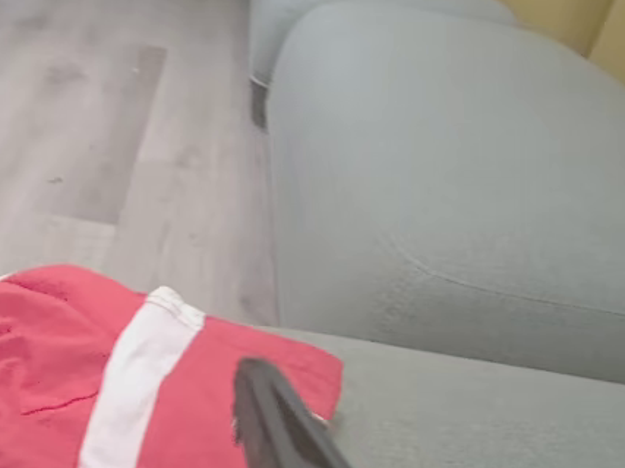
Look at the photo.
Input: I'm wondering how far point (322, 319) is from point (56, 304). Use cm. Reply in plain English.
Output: As the crow flies, point (56, 304) to point (322, 319) is 41 centimeters.
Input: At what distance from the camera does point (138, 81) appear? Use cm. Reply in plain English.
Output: As far as I can tell, point (138, 81) is 206 centimeters from the camera.
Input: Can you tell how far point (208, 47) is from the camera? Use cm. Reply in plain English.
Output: From the lens, point (208, 47) is about 251 centimeters away.
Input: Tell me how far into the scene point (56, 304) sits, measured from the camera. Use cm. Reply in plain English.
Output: In camera coordinates, point (56, 304) has a depth of 41 centimeters.
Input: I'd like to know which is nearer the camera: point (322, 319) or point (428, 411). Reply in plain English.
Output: Comparing point (322, 319) with point (428, 411), the nearer to the camera is point (428, 411).
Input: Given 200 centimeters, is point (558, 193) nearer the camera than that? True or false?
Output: true
